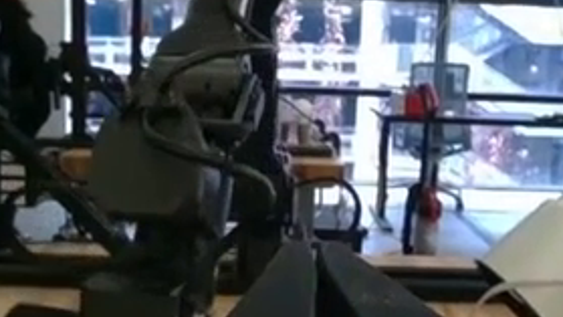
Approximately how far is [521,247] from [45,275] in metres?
0.524

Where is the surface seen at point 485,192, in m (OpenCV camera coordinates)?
(1.354, 0.228, 4.420)

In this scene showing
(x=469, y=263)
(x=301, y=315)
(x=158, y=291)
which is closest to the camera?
(x=301, y=315)

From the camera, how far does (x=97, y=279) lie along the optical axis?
1.164 ft

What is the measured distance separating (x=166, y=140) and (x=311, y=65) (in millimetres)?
4173

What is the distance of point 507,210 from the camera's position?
4.271m

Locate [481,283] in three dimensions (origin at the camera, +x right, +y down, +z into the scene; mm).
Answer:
(238, 150, 791)

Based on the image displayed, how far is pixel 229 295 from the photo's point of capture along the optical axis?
0.764m

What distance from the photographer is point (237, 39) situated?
0.464 metres

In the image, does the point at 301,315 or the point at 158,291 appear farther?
the point at 158,291

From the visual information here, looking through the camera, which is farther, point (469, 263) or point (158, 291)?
point (469, 263)

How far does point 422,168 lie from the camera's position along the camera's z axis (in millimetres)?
3903

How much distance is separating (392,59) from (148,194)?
14.014 feet

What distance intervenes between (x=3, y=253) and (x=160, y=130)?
22.30 inches

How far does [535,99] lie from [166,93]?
449.2 centimetres

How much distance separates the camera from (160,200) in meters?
0.333

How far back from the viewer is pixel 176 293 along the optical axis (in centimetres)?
34.2

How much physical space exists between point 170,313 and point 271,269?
25.6 centimetres

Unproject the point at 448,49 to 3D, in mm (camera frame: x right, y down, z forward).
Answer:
(1125, -735, 4478)

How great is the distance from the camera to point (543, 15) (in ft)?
14.573

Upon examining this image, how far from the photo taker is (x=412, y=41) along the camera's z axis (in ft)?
14.662

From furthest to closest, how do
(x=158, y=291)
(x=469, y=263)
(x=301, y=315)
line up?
1. (x=469, y=263)
2. (x=158, y=291)
3. (x=301, y=315)
